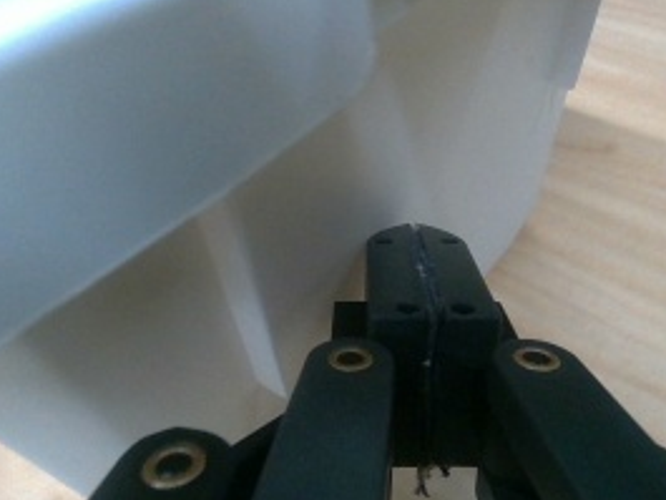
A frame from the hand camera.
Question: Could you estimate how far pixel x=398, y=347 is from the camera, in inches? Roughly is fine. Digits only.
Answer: 3

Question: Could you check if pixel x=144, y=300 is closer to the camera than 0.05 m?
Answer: No.

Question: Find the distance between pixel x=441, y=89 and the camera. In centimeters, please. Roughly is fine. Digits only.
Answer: 10

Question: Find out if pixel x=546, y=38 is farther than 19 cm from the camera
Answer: No.

